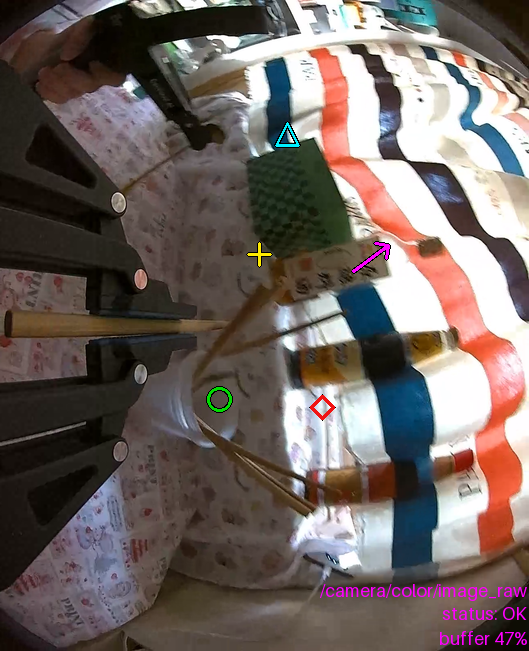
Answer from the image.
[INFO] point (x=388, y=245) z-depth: 29.0 cm
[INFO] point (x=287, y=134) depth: 41.0 cm
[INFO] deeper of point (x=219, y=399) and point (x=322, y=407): point (x=322, y=407)
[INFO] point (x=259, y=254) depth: 34.5 cm
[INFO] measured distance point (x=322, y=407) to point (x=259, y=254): 26.0 cm
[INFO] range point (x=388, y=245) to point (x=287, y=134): 33.4 cm
